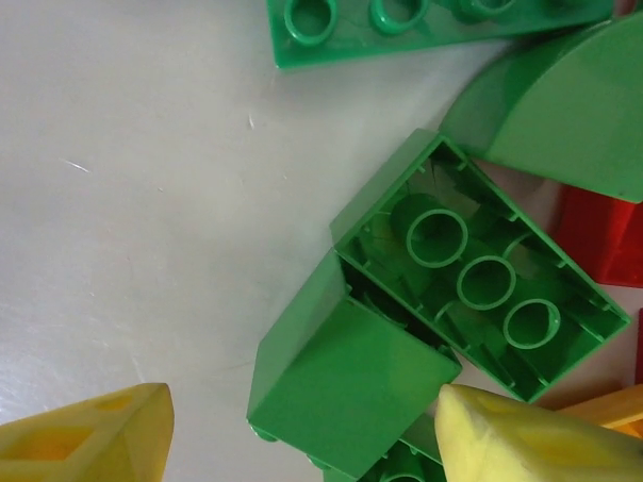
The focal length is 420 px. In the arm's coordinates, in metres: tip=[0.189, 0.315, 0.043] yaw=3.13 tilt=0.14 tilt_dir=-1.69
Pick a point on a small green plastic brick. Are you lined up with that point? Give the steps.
Small green plastic brick: at (346, 377)
Going straight down, the gripper lands at: (306, 404)
Error right in the image ≈ 0.009 m
Error up in the image ≈ 0.010 m
Image right, in the arm's axes = (cos(yaw), sin(yaw)) = (cos(3.13), sin(3.13)) = (-1.000, 0.012)
Image up, in the arm's axes = (-sin(yaw), cos(yaw)) = (-0.012, -1.000)
Move = error right × image right + error up × image up = 0.009 × (-1.000, 0.012) + 0.010 × (-0.012, -1.000) = (-0.009, -0.010) m
Goal = tip + move = (0.189, 0.315) + (-0.009, -0.010) = (0.180, 0.305) m
Distance to move = √((-0.009)² + (-0.010)²) = 0.013 m
Lined up (within 0.02 m)? 0.013 < 0.02, so yes
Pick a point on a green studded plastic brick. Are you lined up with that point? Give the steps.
Green studded plastic brick: at (428, 231)
Going straight down, the gripper lands at: (306, 404)
Error right in the image ≈ 0.028 m
Error up in the image ≈ 0.037 m
Image right, in the arm's axes = (cos(yaw), sin(yaw)) = (cos(3.13), sin(3.13)) = (-1.000, 0.012)
Image up, in the arm's axes = (-sin(yaw), cos(yaw)) = (-0.012, -1.000)
Move = error right × image right + error up × image up = 0.028 × (-1.000, 0.012) + 0.037 × (-0.012, -1.000) = (-0.028, -0.037) m
Goal = tip + move = (0.189, 0.315) + (-0.028, -0.037) = (0.161, 0.278) m
Distance to move = √((-0.028)² + (-0.037)²) = 0.046 m
Lined up (within 0.02 m)? 0.046 ≥ 0.02, so no
